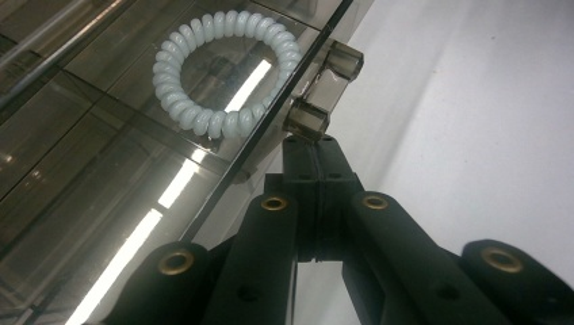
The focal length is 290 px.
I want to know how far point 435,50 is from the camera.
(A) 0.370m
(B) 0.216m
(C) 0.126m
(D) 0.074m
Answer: (B)
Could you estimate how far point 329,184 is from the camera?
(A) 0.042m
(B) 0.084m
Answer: (B)
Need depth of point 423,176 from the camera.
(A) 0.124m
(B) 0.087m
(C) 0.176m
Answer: (C)
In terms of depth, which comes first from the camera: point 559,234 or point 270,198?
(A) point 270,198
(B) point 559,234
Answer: (A)
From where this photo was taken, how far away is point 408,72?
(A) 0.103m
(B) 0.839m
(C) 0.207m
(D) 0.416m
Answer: (C)
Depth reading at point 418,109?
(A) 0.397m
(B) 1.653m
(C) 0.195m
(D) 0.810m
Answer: (C)
